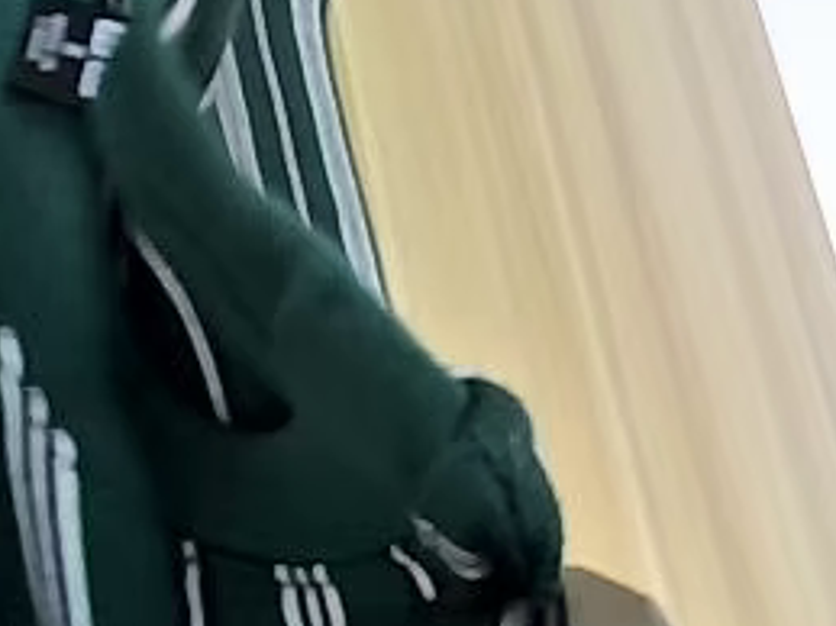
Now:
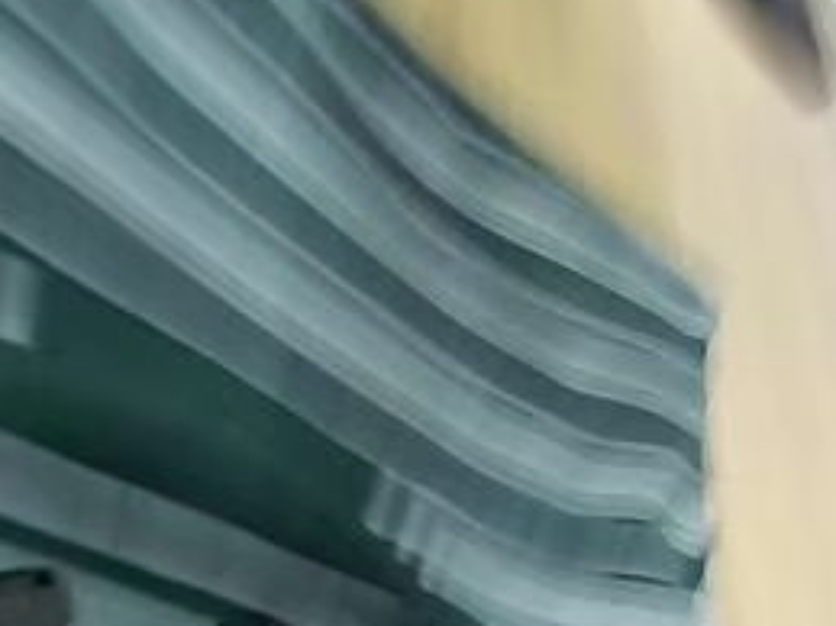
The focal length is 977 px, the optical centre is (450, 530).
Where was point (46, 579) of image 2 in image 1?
on the gripper
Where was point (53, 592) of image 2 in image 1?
on the gripper
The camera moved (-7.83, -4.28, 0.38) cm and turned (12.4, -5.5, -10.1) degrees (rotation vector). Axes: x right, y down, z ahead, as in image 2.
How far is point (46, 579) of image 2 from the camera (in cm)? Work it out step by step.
In image 1: it moves with the camera, so can't triangulate
Estimated depth ≈ 9.3 cm
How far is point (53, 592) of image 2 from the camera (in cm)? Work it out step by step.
In image 1: it moves with the camera, so can't triangulate
Estimated depth ≈ 9.3 cm
